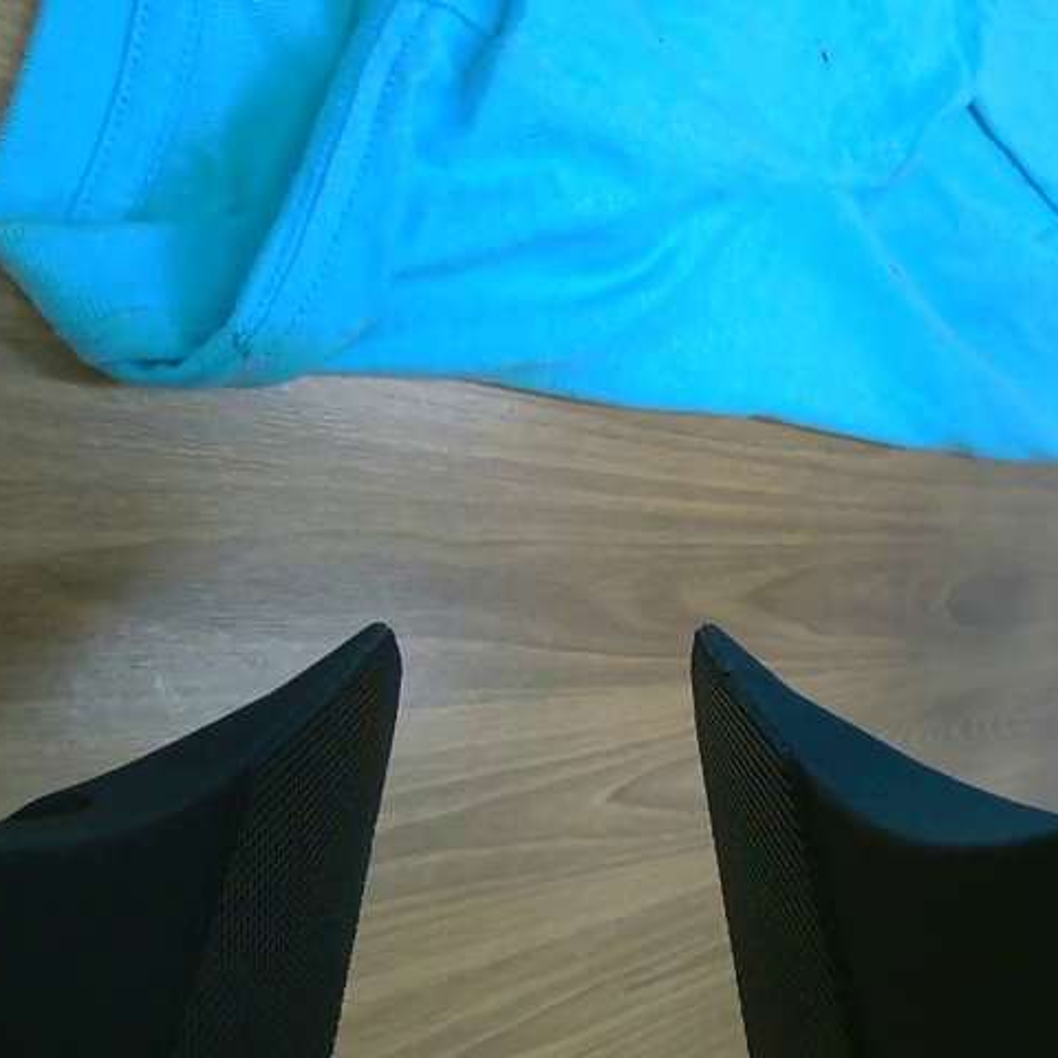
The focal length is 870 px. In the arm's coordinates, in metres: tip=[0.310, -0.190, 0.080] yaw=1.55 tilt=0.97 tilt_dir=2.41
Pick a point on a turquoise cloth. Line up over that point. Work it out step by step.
Turquoise cloth: pixel (955, 225)
Spot straight below the gripper: (353, 581)
Gap right in the picture ~ 0.266 m
Gap up in the picture ~ 0.102 m
Picture right, in the arm's axes = (cos(yaw), sin(yaw)) = (cos(1.55), sin(1.55)) = (0.021, 1.000)
Picture up, in the arm's axes = (-sin(yaw), cos(yaw)) = (-1.000, 0.021)
Move = gap right * picture right + gap up * picture up = 0.266 * (0.021, 1.000) + 0.102 * (-1.000, 0.021) = (-0.096, 0.268) m
New position = tip + move = (0.310, -0.190) + (-0.096, 0.268) = (0.214, 0.078) m
Distance to move = sqrt((-0.096)**2 + 0.268**2) = 0.285 m
Lined up to begin with (within 0.02 m)? 0.285 >= 0.02, so no
